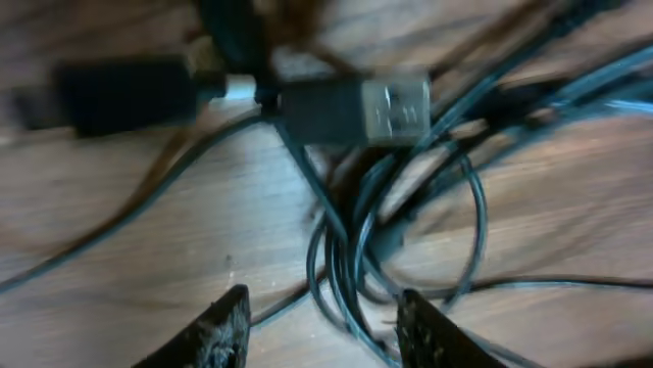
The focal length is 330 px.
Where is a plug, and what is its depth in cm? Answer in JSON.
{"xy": [352, 110], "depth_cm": 6.3}
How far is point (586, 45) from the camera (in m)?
0.089
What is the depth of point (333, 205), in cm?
11.2
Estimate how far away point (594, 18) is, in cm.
8.4
